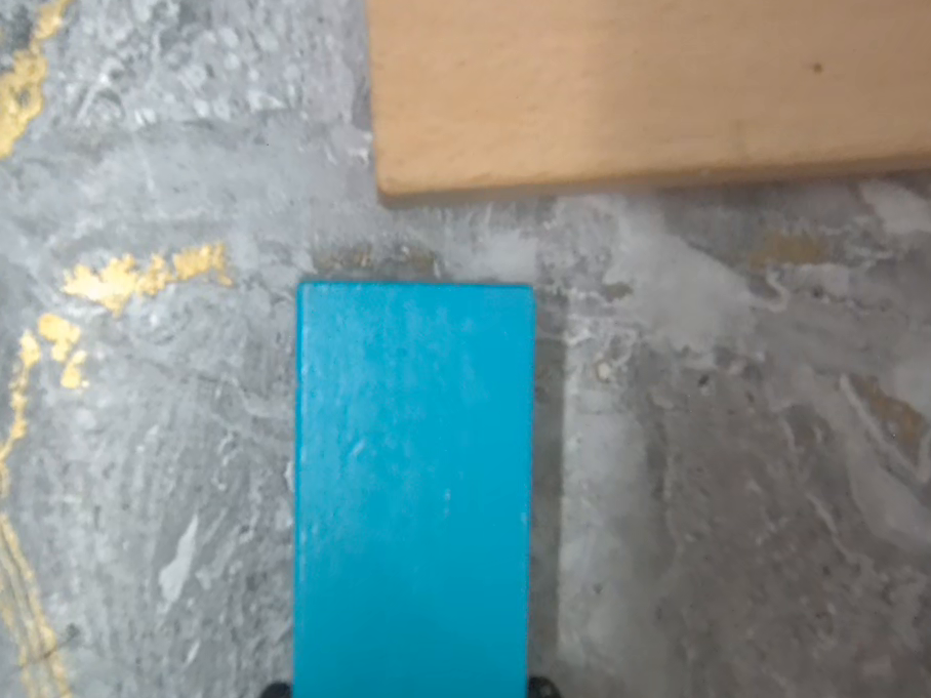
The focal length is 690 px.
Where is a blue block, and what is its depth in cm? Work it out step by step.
Location: (413, 432)
Opposite edges: (295, 618), (527, 623)
Apparent span = √((527 - 295)² + (623 - 618)²) = 232 px
True span ≈ 2.9 cm
Distance from the camera = focal length · true span / apparent span = 690 · 2.9 / 232 = 8.6 cm
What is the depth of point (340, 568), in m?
0.085
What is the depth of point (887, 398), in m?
0.101
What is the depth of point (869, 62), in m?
0.083
